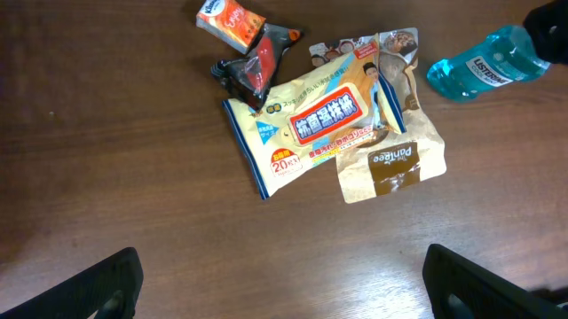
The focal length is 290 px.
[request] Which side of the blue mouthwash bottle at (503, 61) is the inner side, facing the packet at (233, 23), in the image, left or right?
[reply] left
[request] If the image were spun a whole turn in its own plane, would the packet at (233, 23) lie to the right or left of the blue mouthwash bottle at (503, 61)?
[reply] left
